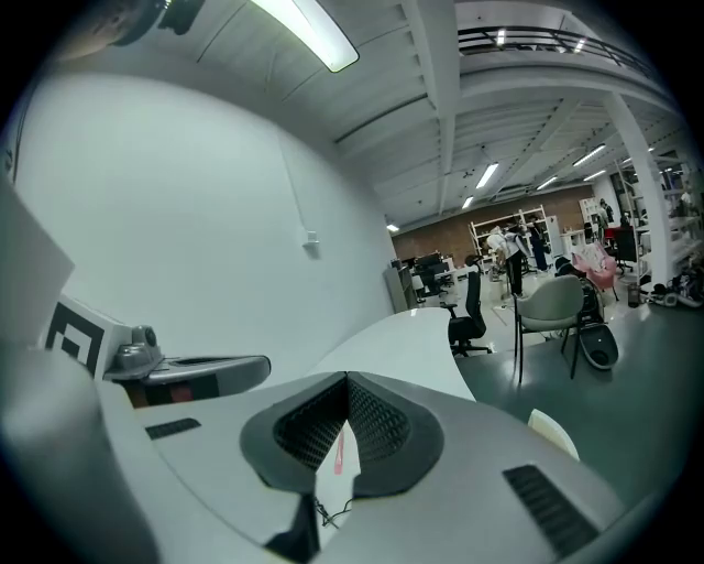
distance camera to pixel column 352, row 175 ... 1667 mm.
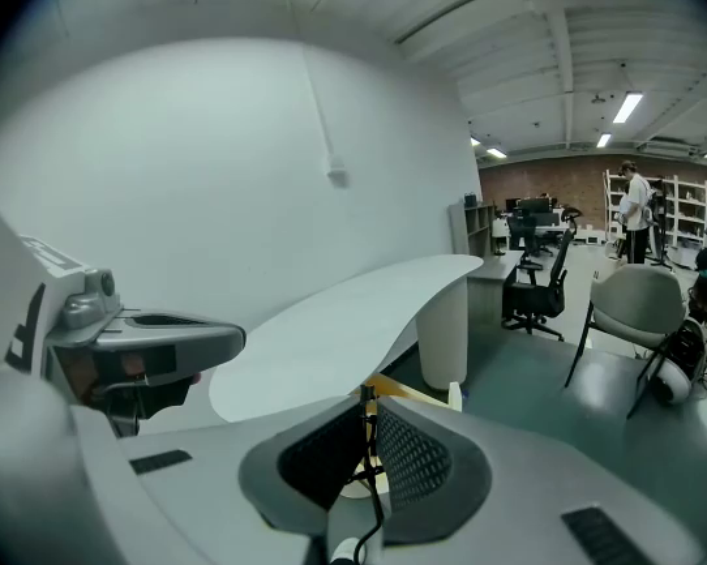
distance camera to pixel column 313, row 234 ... 925 mm.
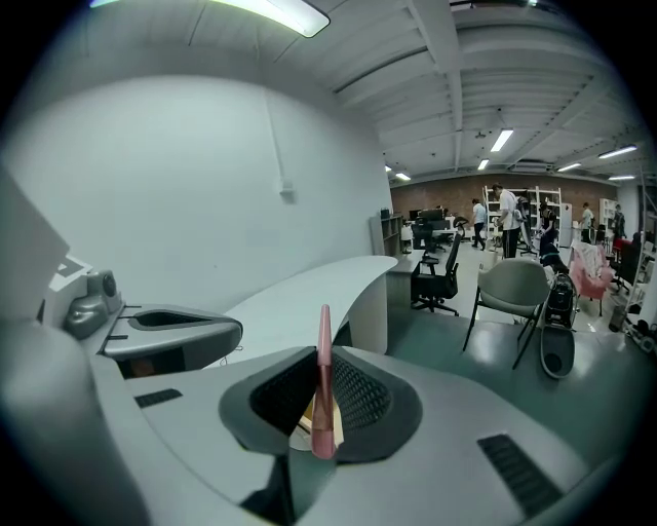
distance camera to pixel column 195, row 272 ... 615 mm.
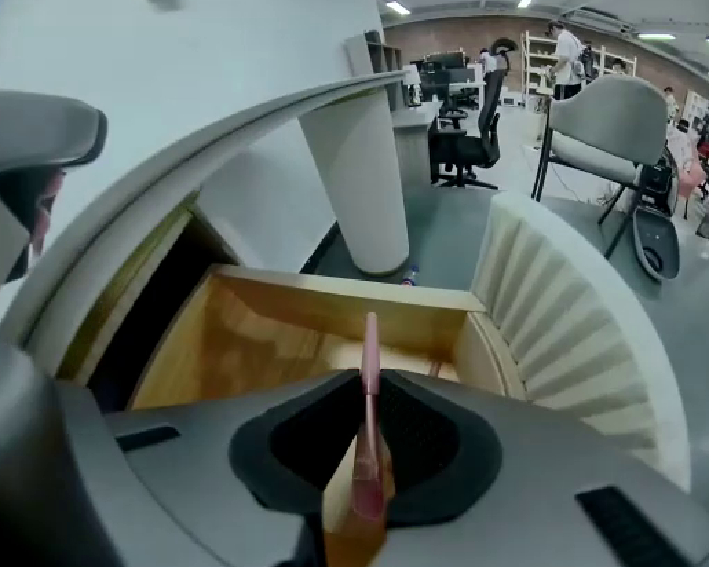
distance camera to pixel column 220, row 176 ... 548 mm.
